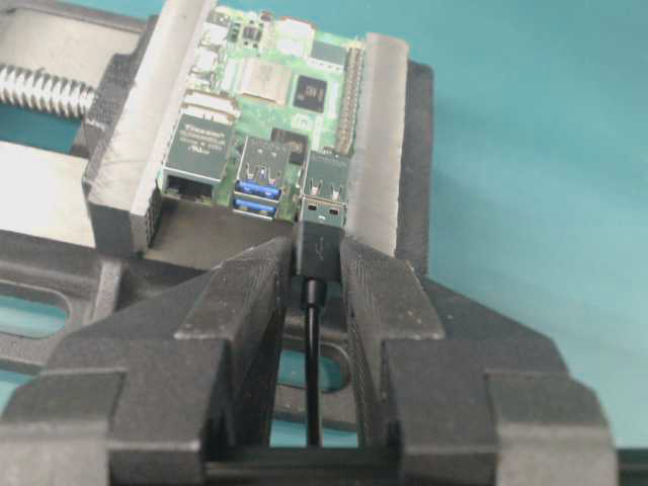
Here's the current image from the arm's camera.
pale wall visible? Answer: no
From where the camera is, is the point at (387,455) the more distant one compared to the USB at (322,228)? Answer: no
